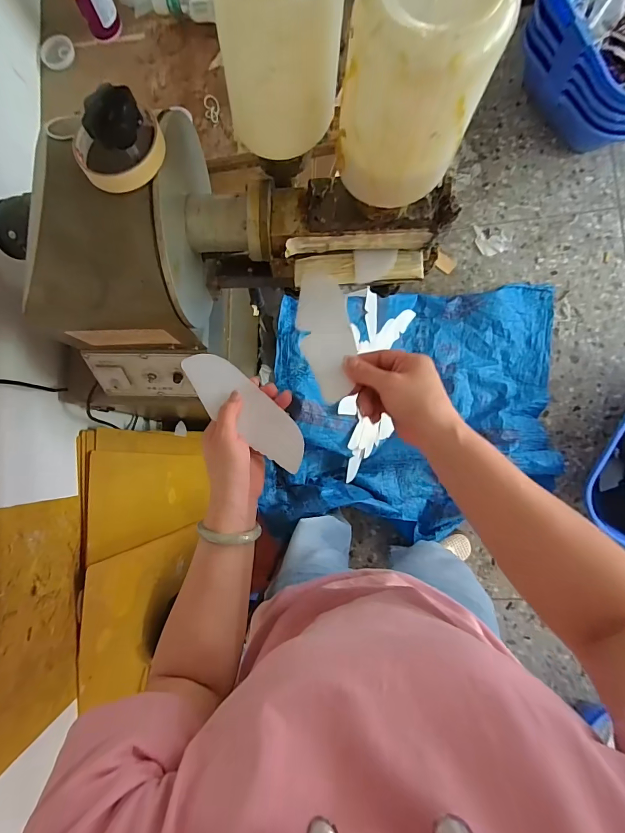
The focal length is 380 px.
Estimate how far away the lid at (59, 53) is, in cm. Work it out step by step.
Edge pixels: (57, 34), (57, 71)
True size ≈ 7.6 cm
Size in pixels = 71 − 34 = 37 px
Distance = focal length × true size / size in pixels = 380 × 7.6 / 37 = 78.1 cm
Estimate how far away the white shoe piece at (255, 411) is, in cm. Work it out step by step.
Edge pixels: (184, 359), (301, 463)
True size ≈ 17.4 cm
Size in pixels = √((301 − 184)² + (463 − 359)²) = 157 px
Distance = focal length × true size / size in pixels = 380 × 17.4 / 157 = 42.1 cm
